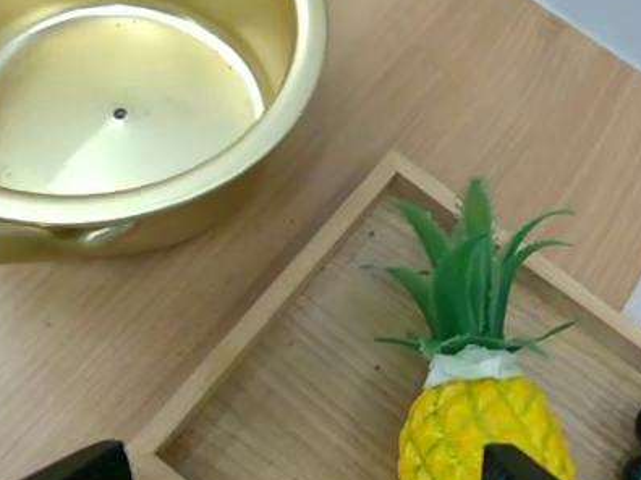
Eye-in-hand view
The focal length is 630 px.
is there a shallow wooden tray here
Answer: yes
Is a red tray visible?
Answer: no
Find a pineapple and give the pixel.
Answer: (x=462, y=448)
